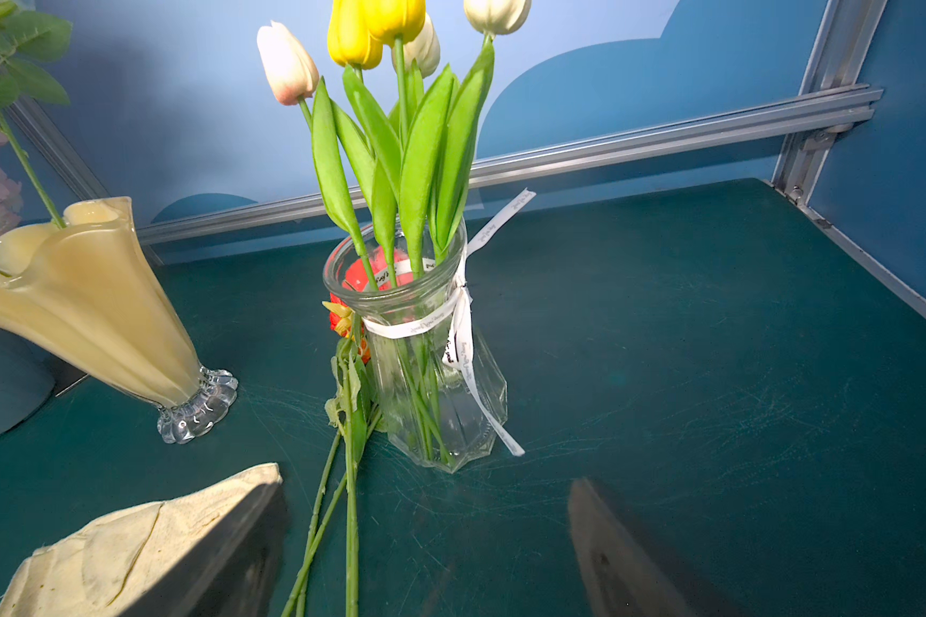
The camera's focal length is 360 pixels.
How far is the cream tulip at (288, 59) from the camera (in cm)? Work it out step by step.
Real size ≈ 3.1 cm
Edge pixels: (265, 70), (306, 51)
Size in the image = √((306 - 265)² + (70 - 51)²) = 45 px
Distance from the camera = focal length · real size / size in the image = 360 · 3.1 / 45 = 24.8 cm
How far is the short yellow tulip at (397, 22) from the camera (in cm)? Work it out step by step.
Real size ≈ 3.3 cm
Edge pixels: (365, 22), (423, 22)
Size in the image = 423 - 365 = 58 px
Distance from the camera = focal length · real size / size in the image = 360 · 3.3 / 58 = 20.5 cm
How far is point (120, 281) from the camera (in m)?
0.314
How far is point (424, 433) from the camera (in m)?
0.283
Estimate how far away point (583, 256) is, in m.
0.470
